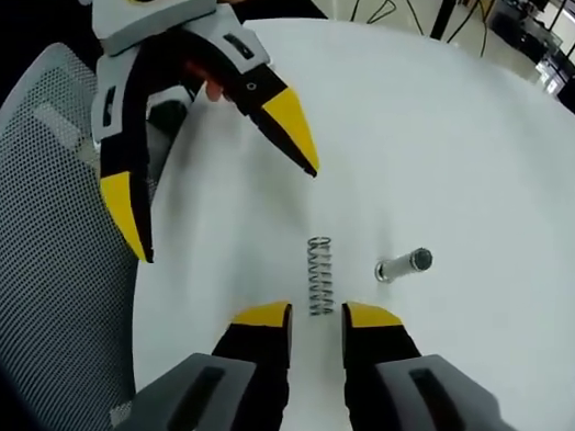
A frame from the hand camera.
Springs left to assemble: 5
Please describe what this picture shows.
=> The picture shows a coiled metal spring and a small metallic cylinder lying between the fingers of a nearby gripper and those of a second gripper at the upper left.
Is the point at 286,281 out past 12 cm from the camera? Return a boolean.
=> True
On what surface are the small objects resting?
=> A smooth white tabletop.
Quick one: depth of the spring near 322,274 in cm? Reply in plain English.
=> The distance from the camera to the spring near 322,274 is 15.1 cm.
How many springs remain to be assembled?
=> There are 5 springs left to assemble.
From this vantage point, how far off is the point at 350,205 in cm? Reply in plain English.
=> The point at 350,205 is at a depth of 16.8 cm.
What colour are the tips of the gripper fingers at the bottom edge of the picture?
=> The tips of those gripper fingers are yellow.
